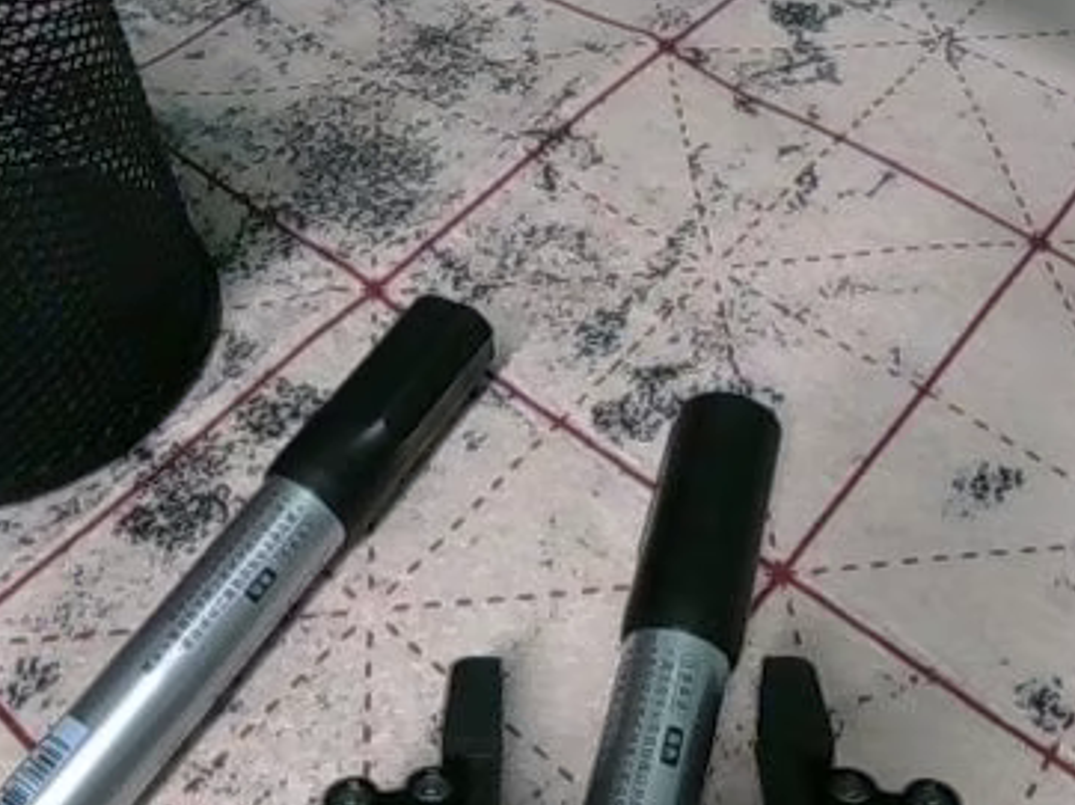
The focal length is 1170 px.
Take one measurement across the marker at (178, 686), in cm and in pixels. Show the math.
Physical span: about 1.7 cm
Opposite edges: (125, 641), (209, 712)
Apparent span = sqrt((209 - 125)^2 + (712 - 641)^2) = 110 px
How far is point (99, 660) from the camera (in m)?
0.192
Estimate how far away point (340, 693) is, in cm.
18.9
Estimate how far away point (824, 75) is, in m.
0.287
